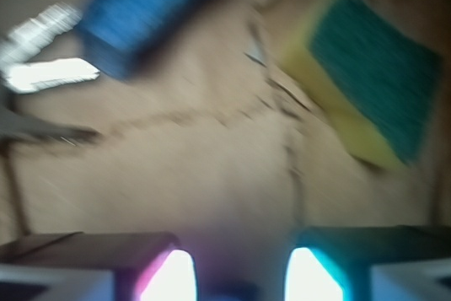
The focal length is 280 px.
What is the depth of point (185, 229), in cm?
10.5
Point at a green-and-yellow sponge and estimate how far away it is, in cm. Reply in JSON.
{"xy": [370, 77], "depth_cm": 8.9}
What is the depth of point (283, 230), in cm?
11.1
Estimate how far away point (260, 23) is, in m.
0.109
